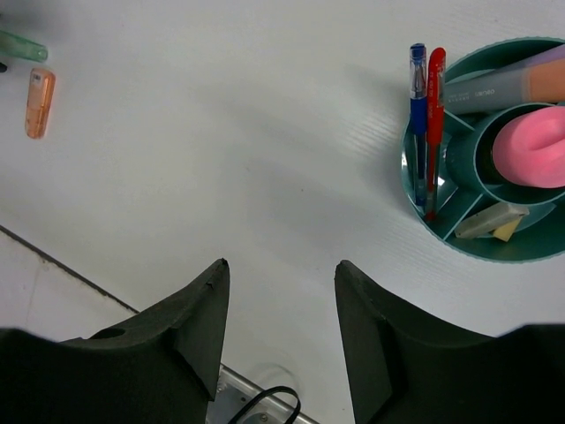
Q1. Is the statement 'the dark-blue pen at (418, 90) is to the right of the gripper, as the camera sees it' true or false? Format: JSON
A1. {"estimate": "true"}

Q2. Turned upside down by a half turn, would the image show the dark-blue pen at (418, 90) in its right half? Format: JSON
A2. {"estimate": "no"}

